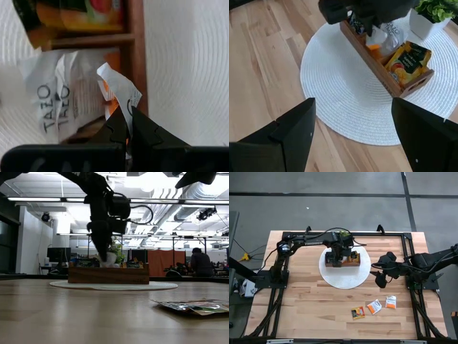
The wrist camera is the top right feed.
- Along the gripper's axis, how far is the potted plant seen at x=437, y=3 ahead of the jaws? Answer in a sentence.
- The approach depth from the fingertips to the potted plant seen at x=437, y=3 is about 267 millimeters.
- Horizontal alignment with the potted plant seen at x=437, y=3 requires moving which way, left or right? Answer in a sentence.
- The side of the gripper that the potted plant seen at x=437, y=3 is on is the right.
